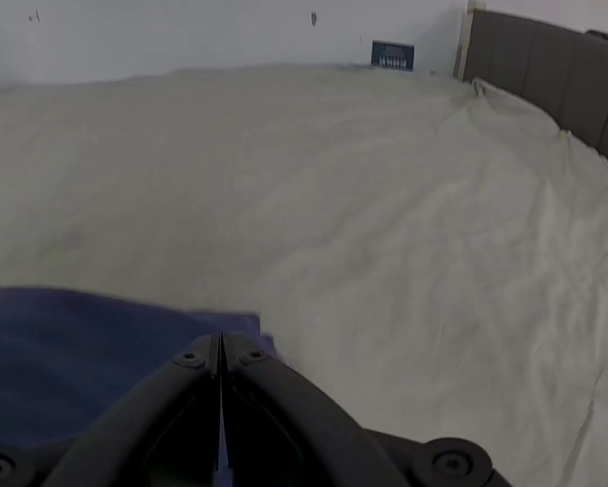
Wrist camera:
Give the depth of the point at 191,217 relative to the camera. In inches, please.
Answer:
11.8 inches
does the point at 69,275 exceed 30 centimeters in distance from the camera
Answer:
No
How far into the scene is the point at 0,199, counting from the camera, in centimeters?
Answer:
26.7 centimeters
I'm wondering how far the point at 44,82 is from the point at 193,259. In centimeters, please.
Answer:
111.4 centimeters
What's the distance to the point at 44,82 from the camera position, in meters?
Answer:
0.769 meters
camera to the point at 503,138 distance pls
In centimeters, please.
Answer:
57.4 centimeters
